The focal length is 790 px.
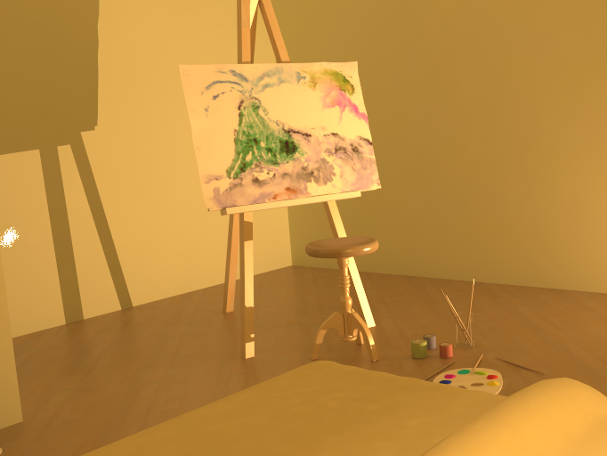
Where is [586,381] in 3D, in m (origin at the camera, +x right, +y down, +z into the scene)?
(1.15, 0.63, 3.14)

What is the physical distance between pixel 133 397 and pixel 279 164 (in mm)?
1353

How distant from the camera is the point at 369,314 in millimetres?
4287

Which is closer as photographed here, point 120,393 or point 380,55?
point 120,393

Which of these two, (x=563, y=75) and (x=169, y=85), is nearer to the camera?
(x=563, y=75)

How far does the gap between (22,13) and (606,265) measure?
3720mm

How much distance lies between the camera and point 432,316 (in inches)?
173

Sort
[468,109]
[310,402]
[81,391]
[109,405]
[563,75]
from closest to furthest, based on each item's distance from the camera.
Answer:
[310,402]
[109,405]
[81,391]
[563,75]
[468,109]

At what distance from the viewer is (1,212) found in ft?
15.3

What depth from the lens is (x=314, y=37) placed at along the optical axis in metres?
5.88

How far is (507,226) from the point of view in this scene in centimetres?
498

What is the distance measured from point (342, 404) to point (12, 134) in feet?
11.2

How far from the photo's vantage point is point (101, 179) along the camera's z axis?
16.8ft

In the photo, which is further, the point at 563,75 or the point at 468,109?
the point at 468,109

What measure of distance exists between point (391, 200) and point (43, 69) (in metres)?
2.43

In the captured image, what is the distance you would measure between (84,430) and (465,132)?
309 cm

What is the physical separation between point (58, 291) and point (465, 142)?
273 centimetres

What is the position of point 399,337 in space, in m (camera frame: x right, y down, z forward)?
(0.49, 0.56, 4.04)

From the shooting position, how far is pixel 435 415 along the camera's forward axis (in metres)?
1.81

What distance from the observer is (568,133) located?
4608 mm

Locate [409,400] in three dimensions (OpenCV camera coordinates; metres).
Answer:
(0.26, 0.42, 1.92)

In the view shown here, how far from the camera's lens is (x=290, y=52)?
19.9 feet

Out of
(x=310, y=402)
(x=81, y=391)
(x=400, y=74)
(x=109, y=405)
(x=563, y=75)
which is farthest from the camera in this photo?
(x=400, y=74)
